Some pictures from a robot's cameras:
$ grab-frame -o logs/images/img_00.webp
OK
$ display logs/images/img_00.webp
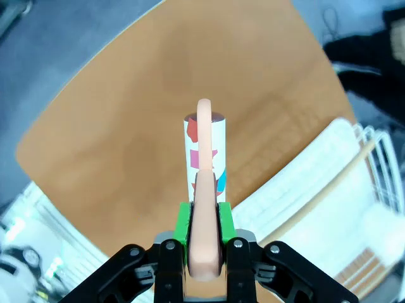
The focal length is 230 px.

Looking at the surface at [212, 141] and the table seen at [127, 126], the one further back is the table seen at [127, 126].
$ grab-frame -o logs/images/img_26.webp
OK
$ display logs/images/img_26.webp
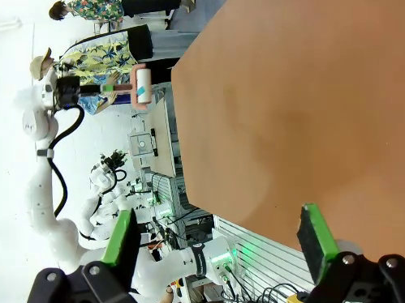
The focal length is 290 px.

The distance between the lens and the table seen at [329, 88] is 420 millimetres.
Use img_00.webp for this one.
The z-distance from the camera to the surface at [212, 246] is 111 millimetres.
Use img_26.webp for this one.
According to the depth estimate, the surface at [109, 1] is 2719 millimetres from the camera.
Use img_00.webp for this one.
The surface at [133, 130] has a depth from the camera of 363 millimetres.
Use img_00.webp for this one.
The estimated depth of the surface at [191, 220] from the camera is 131 millimetres.
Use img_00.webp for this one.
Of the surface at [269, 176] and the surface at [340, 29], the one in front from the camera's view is the surface at [269, 176].
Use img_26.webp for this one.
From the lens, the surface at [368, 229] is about 372 millimetres away.
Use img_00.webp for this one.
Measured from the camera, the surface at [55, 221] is 442 millimetres away.
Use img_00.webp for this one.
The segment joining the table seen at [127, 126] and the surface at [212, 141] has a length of 226 millimetres.
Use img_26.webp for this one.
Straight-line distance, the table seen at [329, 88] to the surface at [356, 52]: 80 millimetres.
